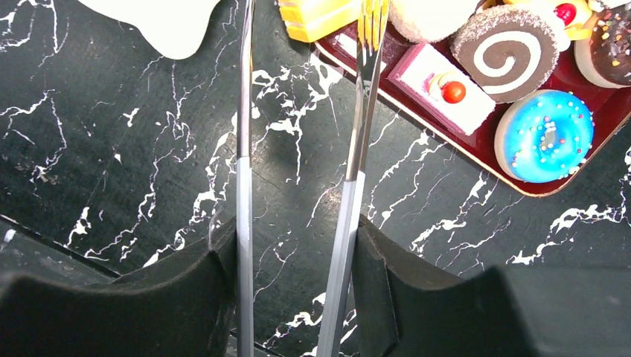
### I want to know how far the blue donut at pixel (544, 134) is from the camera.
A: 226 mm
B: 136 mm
A

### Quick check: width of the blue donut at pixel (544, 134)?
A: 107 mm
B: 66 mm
B

